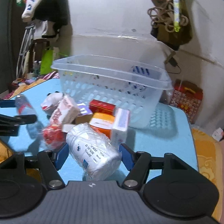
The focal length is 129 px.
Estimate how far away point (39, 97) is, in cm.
41.1
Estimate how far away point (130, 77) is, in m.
0.224
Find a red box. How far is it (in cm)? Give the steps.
Location: (101, 106)
Endpoints: (89, 104), (114, 111)
Apparent size = sqrt((114 - 89)**2 + (111 - 104)**2) = 26 px
True size ~ 5.7 cm
Depth = focal length * true size / apparent size = 129 * 5.7 / 26 = 28.3 cm
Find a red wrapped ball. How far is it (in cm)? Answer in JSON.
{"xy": [52, 136], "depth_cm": 21.2}
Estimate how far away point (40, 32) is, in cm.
127.3
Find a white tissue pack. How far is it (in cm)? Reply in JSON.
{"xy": [120, 125], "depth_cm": 21.7}
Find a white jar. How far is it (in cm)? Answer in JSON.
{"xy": [94, 151], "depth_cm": 11.7}
